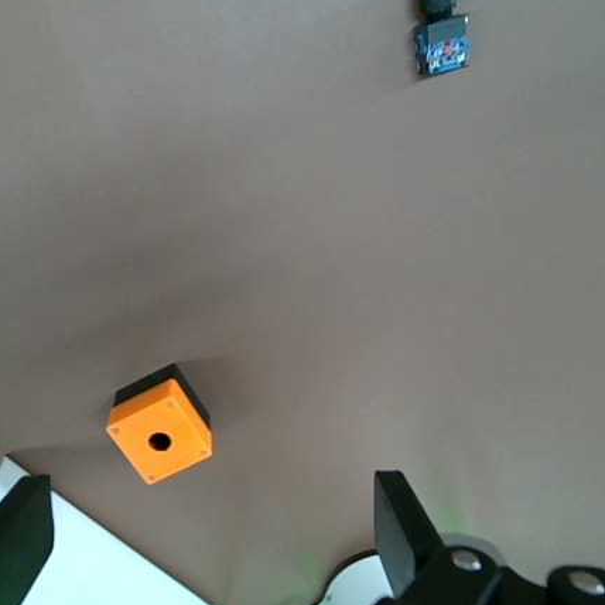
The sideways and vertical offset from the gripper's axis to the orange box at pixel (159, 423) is 7.0 centimetres left and 10.9 centimetres down.
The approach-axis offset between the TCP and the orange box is 33.4 centimetres.
